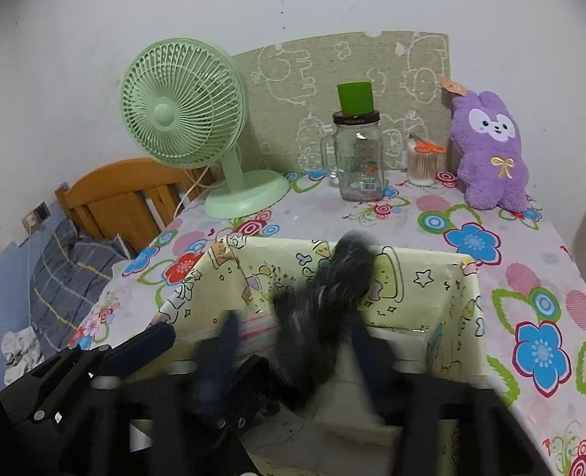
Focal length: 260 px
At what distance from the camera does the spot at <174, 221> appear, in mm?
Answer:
490 mm
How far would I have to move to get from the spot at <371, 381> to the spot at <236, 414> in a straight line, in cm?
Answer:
5.2 cm
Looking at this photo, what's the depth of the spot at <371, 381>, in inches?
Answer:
2.9 in
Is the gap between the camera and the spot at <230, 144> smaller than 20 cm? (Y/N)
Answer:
N
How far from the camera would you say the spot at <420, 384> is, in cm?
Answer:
6.4 cm
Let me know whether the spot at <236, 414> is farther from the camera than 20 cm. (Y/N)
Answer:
N
